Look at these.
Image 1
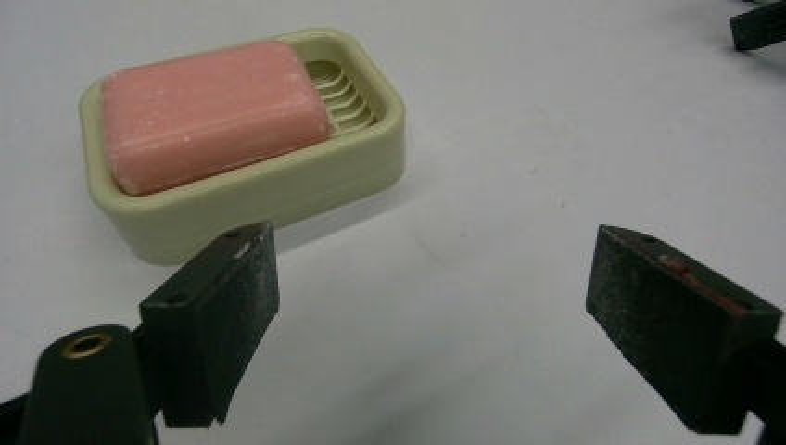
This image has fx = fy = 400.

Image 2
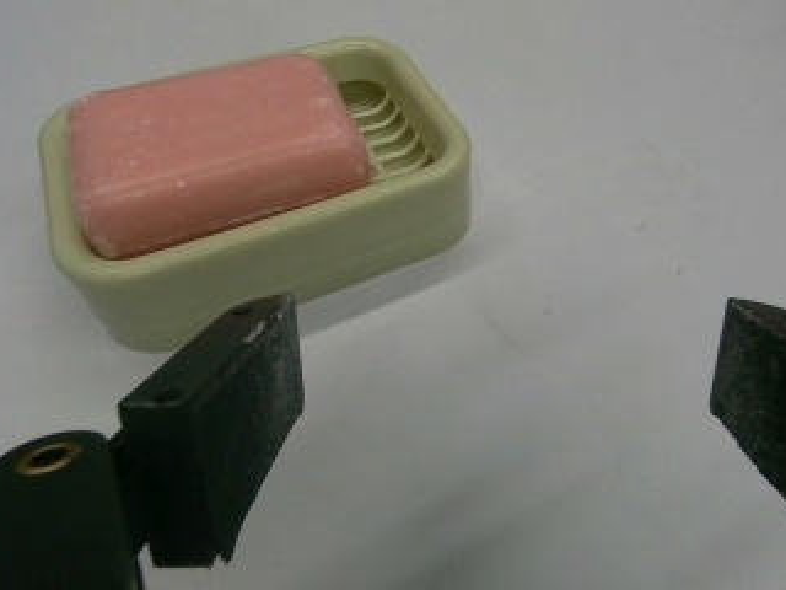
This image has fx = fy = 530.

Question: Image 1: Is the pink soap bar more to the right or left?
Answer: left

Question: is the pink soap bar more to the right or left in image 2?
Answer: left

